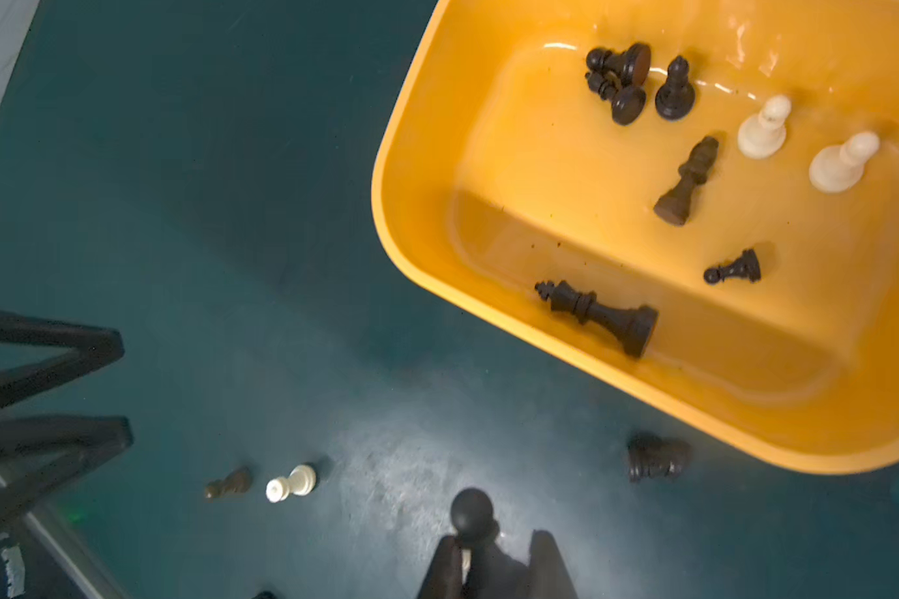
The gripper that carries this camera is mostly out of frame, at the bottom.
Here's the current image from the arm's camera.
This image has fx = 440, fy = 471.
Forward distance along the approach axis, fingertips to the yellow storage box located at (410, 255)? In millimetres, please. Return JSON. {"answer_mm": 139}
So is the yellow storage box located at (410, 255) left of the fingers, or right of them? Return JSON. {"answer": "left"}
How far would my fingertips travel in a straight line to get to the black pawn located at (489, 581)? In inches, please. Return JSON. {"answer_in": 0.3}
